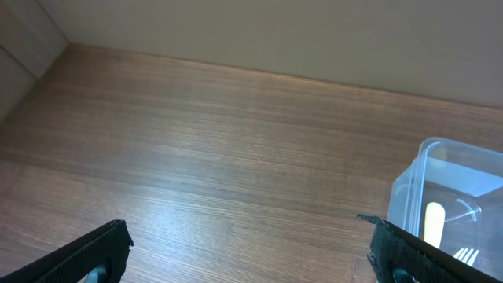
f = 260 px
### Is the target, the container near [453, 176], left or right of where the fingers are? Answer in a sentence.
In the photo, the container near [453, 176] is found to the right of the gripper.

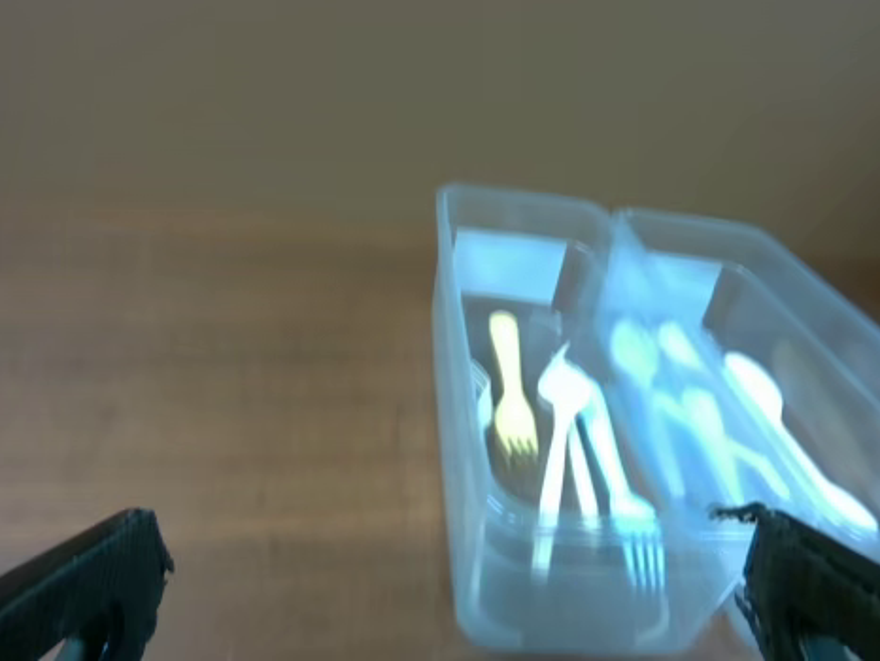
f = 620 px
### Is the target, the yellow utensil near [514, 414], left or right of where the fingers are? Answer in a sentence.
In the photo, the yellow utensil near [514, 414] is found to the right of the gripper.

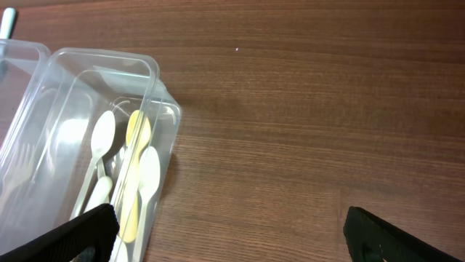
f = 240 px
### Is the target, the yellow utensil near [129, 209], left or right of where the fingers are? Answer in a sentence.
In the photo, the yellow utensil near [129, 209] is found to the left of the gripper.

